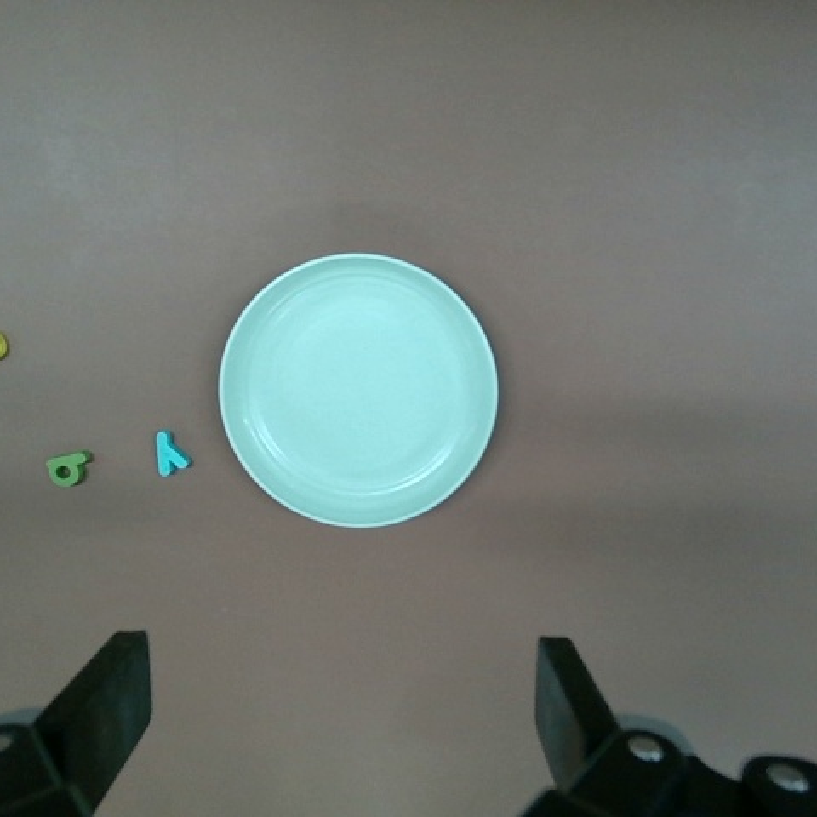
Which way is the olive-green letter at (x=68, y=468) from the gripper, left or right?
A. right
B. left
B. left
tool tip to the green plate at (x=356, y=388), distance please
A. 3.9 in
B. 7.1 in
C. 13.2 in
C. 13.2 in
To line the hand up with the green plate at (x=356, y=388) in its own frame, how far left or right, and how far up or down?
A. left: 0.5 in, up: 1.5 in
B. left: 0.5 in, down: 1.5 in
A. left: 0.5 in, up: 1.5 in
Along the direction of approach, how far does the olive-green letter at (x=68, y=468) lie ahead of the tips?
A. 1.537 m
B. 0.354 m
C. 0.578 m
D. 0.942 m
B. 0.354 m
